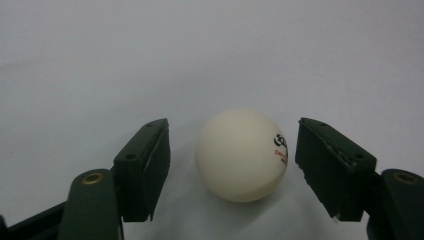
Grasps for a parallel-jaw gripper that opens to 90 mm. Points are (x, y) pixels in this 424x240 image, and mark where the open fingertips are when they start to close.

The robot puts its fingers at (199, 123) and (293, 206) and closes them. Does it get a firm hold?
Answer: Yes

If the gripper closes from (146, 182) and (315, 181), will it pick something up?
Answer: Yes

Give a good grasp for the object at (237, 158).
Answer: [[177, 143], [295, 197]]

